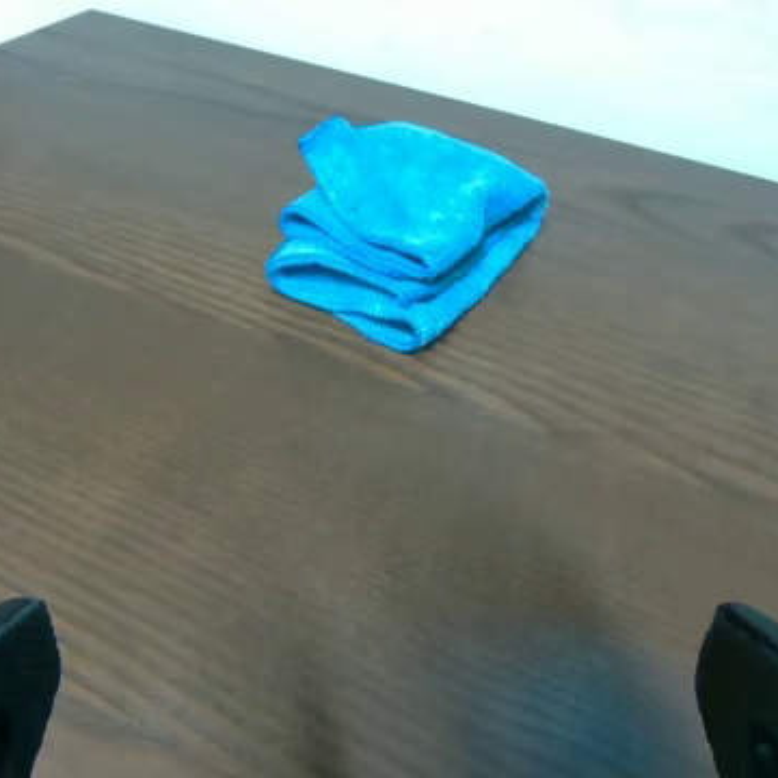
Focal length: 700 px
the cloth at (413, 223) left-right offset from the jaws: 2.1 cm right
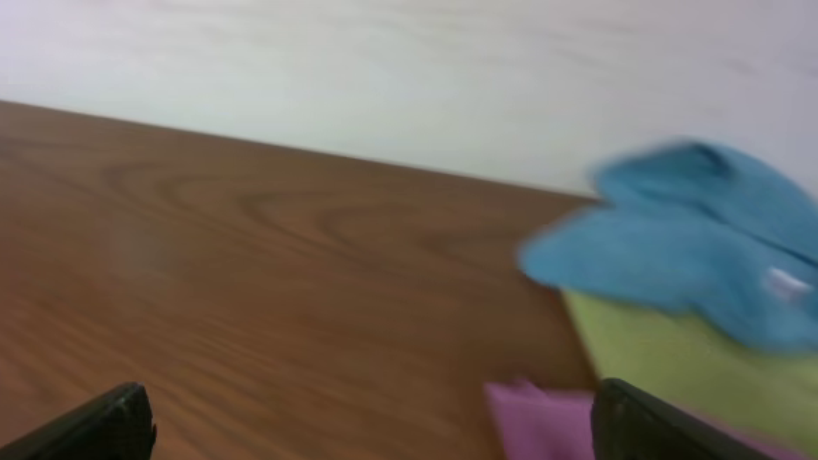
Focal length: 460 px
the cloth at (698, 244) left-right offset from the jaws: 24.4 cm right
